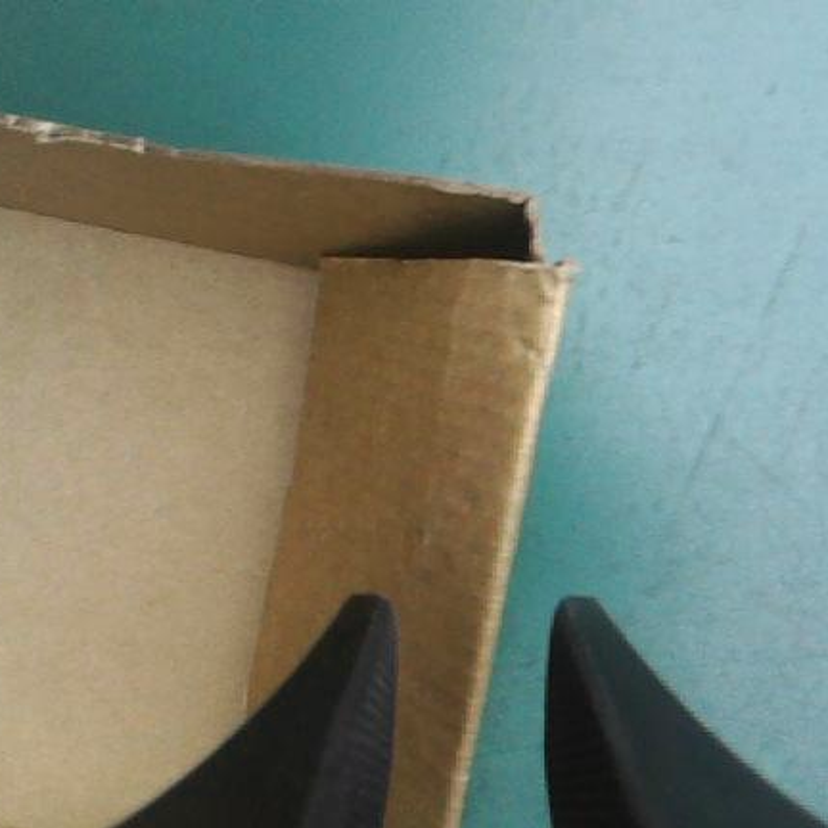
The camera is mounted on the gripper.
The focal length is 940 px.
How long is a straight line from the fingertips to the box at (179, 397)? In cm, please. 14.9
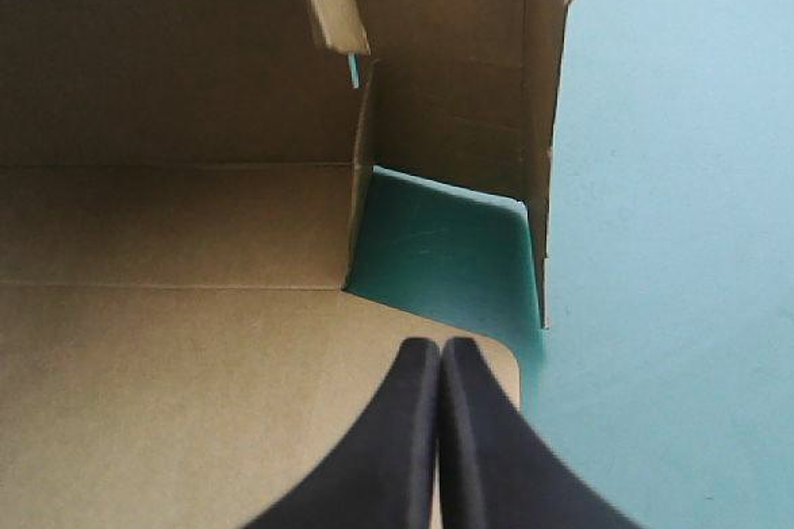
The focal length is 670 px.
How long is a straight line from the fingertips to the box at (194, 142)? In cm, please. 31.4
